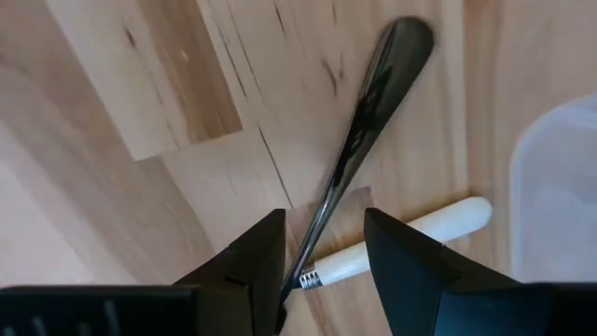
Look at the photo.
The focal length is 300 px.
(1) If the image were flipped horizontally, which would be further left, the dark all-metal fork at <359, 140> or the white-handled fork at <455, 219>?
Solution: the white-handled fork
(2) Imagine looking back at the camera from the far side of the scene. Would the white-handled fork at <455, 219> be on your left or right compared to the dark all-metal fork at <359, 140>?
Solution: left
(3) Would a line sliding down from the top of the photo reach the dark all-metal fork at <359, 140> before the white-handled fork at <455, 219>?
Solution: yes
